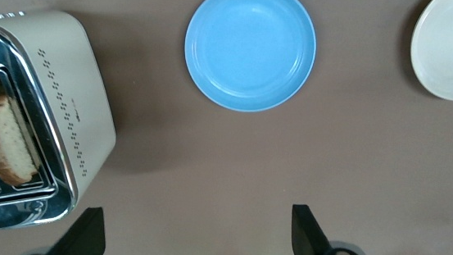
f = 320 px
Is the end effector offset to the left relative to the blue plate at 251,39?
Yes.

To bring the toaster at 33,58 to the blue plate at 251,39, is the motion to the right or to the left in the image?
right

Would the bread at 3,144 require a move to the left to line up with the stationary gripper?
No.

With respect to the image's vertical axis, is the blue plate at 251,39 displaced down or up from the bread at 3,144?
up

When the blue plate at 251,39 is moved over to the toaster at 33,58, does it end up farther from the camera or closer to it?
closer

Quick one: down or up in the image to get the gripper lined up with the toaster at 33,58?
up

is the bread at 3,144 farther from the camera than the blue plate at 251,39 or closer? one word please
closer

